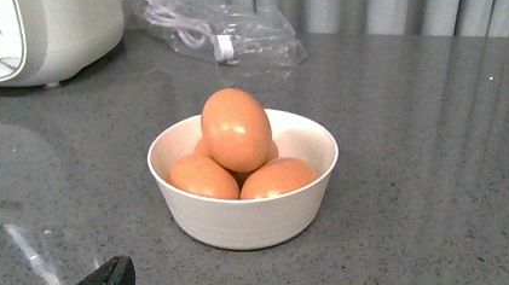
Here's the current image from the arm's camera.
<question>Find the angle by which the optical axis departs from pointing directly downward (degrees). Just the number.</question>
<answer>62</answer>
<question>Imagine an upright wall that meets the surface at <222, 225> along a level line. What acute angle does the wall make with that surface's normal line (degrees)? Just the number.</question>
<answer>75</answer>
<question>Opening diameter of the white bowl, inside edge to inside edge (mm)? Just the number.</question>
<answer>112</answer>
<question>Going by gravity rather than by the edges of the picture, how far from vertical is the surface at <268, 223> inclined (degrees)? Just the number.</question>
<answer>16</answer>
